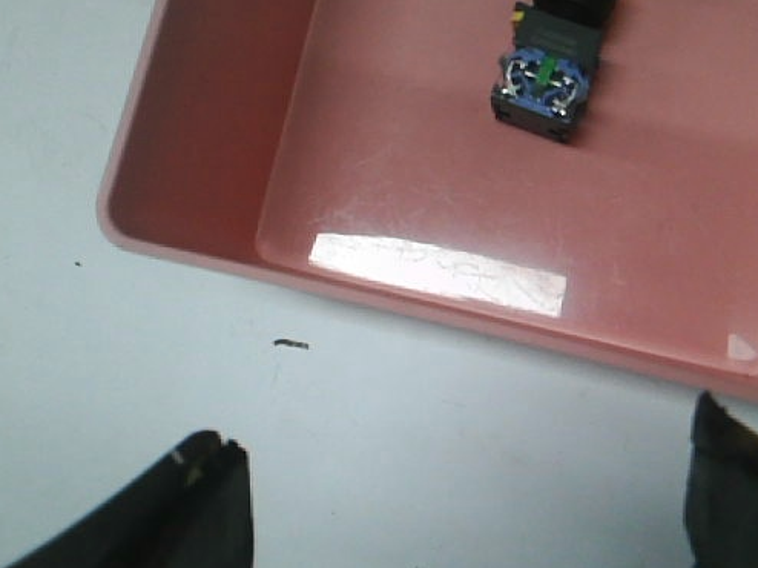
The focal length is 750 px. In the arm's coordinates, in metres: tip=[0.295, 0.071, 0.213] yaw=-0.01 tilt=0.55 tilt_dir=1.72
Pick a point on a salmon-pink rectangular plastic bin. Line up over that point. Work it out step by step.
Salmon-pink rectangular plastic bin: at (732, 234)
Spot straight below the gripper: (513, 441)
Gap right in the picture ≈ 0.091 m
Gap up in the picture ≈ 0.081 m
Picture right, in the arm's axes = (cos(yaw), sin(yaw)) = (cos(-0.01), sin(-0.01)) = (1.000, -0.010)
Picture up, in the arm's axes = (-sin(yaw), cos(yaw)) = (0.010, 1.000)
Move = gap right × picture right + gap up × picture up = 0.091 × (1.000, -0.010) + 0.081 × (0.010, 1.000) = (0.092, 0.080) m
Target = tip + move = (0.295, 0.071) + (0.092, 0.080) = (0.387, 0.151) m
Distance to move = √(0.092² + 0.080²) = 0.122 m
Lined up to begin with (within 0.02 m)? 0.122 ≥ 0.02, so no
